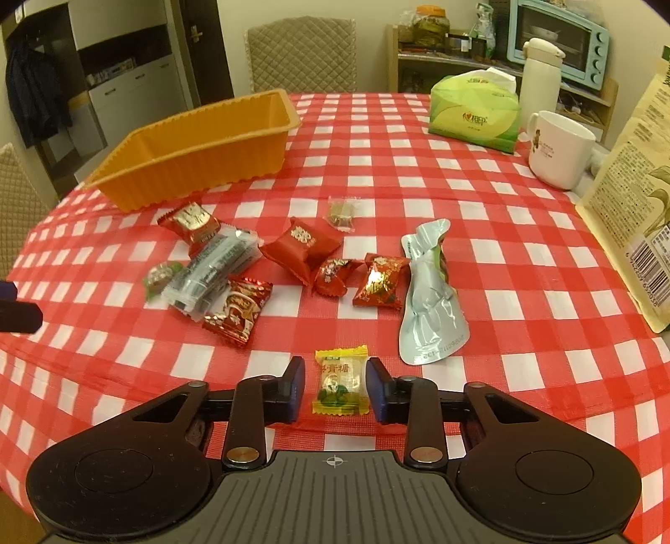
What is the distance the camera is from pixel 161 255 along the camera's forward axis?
27.0cm

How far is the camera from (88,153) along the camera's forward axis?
167.0 centimetres

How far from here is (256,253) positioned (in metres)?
0.250

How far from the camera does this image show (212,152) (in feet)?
0.965

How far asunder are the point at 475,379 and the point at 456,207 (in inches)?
6.97

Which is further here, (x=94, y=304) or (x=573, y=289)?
(x=94, y=304)

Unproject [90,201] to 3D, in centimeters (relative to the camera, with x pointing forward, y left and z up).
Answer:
(38.4, 40.1, 14.5)

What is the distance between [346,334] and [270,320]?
0.177 feet

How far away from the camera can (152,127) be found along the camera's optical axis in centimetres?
39.7

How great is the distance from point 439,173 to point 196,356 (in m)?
0.309

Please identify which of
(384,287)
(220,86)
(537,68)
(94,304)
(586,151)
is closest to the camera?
(384,287)

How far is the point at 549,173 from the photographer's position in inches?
11.87

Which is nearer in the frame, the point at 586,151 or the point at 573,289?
the point at 573,289

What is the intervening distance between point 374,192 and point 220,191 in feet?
0.578

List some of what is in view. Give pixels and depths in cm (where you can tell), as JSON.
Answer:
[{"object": "green tissue pack", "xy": [473, 113], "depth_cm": 34.6}, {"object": "white flask", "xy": [540, 75], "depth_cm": 32.6}, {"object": "sunflower seed bag", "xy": [632, 197]}, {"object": "small yellow candy", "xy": [340, 382], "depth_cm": 16.9}, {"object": "padded chair", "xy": [302, 55], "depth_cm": 94.6}, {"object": "white mug", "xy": [559, 149], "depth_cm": 27.0}]

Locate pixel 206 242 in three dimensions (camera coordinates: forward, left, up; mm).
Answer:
(258, 112, 41)

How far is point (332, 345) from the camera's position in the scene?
0.198 meters

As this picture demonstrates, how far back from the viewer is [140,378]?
184mm
